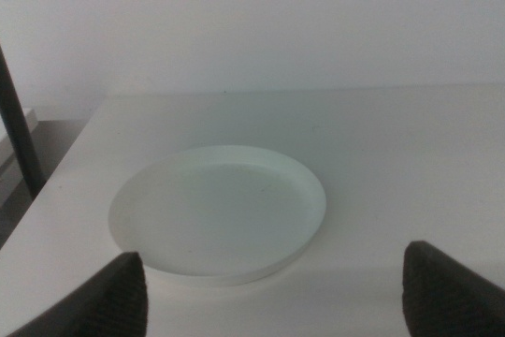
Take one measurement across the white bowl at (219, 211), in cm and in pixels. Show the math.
Physical size ≈ 18.1 cm
Edge pixels: (117, 194), (319, 227)
Apparent size = √((319 − 117)² + (227 − 194)²) = 205 px
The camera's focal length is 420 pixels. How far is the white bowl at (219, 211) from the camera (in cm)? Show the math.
Depth = focal length × physical size / apparent size = 420 × 18.1 / 205 = 37.1 cm
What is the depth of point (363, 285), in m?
0.30
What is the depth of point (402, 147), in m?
0.47
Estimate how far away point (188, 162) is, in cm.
43.2
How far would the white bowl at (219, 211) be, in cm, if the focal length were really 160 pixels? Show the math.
Depth = focal length × physical size / apparent size = 160 × 18.1 / 205 = 14.1 cm
